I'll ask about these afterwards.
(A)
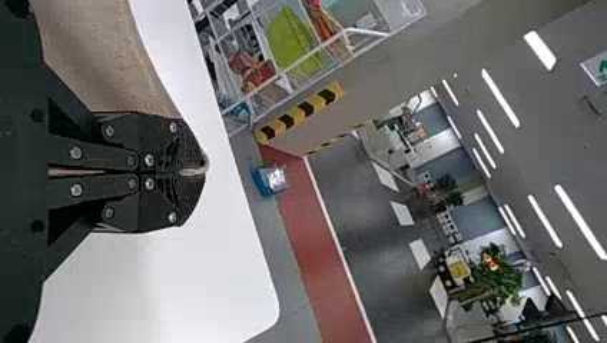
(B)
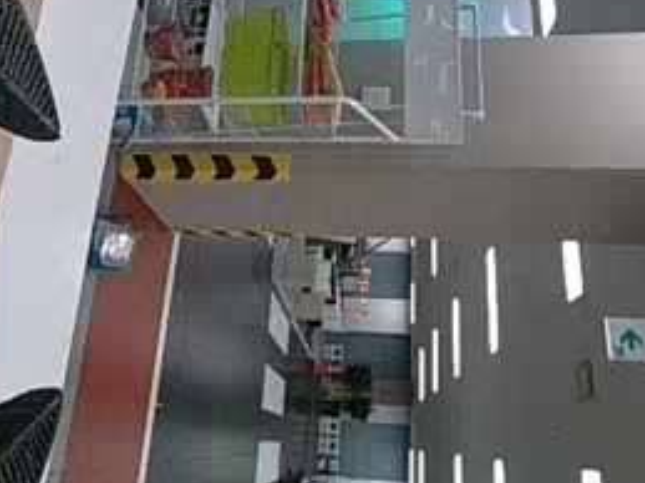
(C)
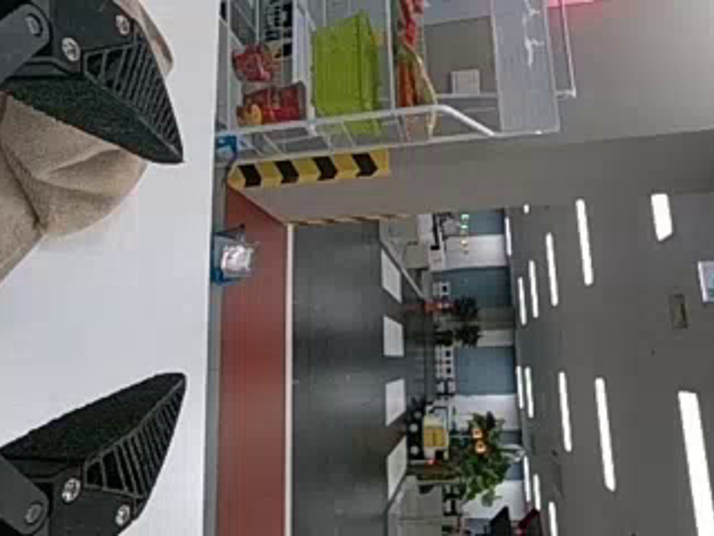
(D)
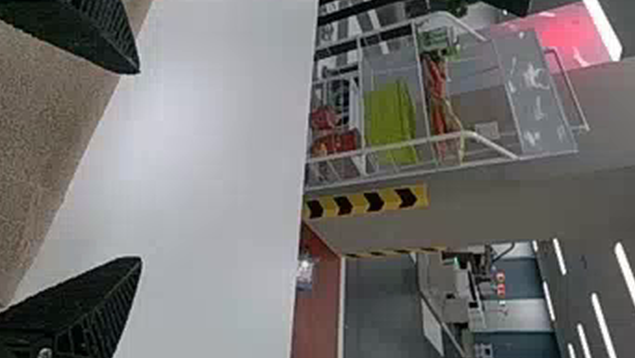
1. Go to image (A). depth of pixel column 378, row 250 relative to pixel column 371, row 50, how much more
by 1.99 m
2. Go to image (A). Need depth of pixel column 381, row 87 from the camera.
Estimated at 2.47 m.
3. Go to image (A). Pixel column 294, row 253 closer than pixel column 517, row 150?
yes
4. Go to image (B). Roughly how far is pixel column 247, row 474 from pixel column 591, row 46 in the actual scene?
My estimate is 5.03 m.
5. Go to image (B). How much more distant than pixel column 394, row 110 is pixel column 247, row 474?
Around 3.19 m, I think.
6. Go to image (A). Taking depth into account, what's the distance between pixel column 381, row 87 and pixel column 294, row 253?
Best guess: 1.45 m.
